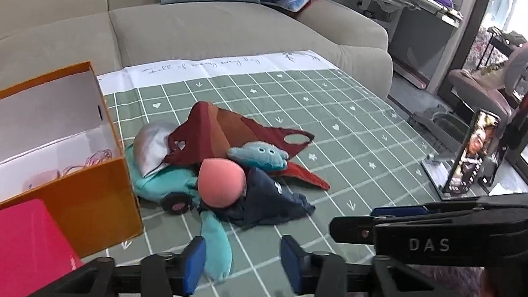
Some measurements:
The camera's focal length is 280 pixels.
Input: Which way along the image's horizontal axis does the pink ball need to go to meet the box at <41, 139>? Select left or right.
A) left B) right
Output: A
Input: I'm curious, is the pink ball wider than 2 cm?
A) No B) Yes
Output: B
